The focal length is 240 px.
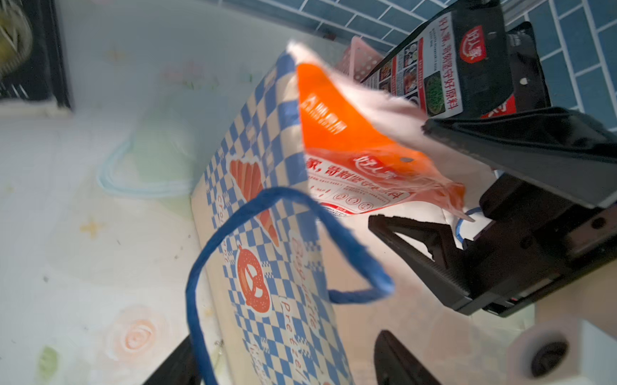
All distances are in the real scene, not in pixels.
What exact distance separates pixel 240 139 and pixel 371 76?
1.326ft

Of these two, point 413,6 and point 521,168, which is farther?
point 413,6

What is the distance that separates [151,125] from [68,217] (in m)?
0.140

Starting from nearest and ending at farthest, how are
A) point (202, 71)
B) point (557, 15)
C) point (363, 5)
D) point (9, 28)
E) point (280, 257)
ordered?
point (280, 257)
point (9, 28)
point (202, 71)
point (363, 5)
point (557, 15)

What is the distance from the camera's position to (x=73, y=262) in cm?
24.5

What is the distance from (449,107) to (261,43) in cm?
33.1

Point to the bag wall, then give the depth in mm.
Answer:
(268,267), 139 mm

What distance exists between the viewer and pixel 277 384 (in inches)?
7.11

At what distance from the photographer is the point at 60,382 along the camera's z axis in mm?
223

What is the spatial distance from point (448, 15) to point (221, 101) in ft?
1.189

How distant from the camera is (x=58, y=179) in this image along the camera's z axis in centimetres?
24.9

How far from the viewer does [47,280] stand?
0.230 metres

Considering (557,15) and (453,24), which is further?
(557,15)

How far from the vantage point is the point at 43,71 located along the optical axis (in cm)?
24.4

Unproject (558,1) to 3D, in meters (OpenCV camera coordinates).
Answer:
(0.521, -0.377, 0.568)

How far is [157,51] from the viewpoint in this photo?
1.096 feet

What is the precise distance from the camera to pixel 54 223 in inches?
9.49

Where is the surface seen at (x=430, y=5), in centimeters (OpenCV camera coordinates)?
(26.1, -37.8, 55.7)
